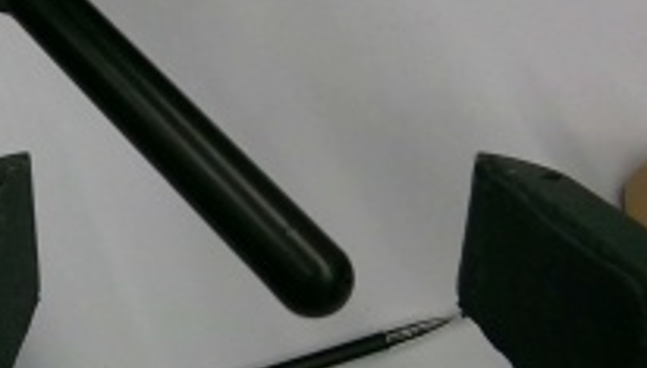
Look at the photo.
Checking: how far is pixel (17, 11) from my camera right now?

approximately 11.0 cm

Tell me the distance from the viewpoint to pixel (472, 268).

approximately 10.6 cm

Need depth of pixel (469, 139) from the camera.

approximately 27.6 cm

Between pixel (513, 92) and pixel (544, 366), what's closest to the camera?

pixel (544, 366)

